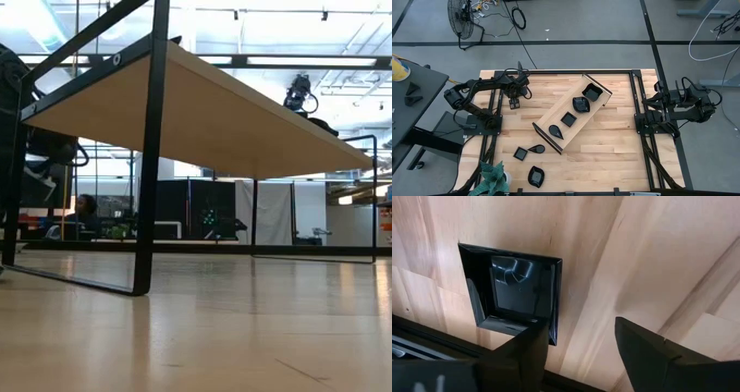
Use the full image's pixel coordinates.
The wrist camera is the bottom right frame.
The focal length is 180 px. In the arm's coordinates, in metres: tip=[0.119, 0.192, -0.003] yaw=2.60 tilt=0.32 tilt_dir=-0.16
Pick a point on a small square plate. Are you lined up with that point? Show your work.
Small square plate: pixel (514, 291)
Spot straight below the gripper: (587, 315)
Gap right in the picture: about -0.045 m
Gap up in the picture: about 0.019 m
Picture right, in the arm's axes = (cos(yaw), sin(yaw)) = (cos(2.60), sin(2.60)) = (-0.857, 0.516)
Picture up, in the arm's axes = (-sin(yaw), cos(yaw)) = (-0.516, -0.857)
Move = gap right * picture right + gap up * picture up = -0.045 * (-0.857, 0.516) + 0.019 * (-0.516, -0.857) = (0.029, -0.040) m
Target = tip + move = (0.119, 0.192) + (0.029, -0.040) = (0.148, 0.152) m
Distance to move = sqrt(0.029^2 + (-0.040)^2) = 0.049 m
Lined up (within 0.02 m)? 0.049 >= 0.02, so no
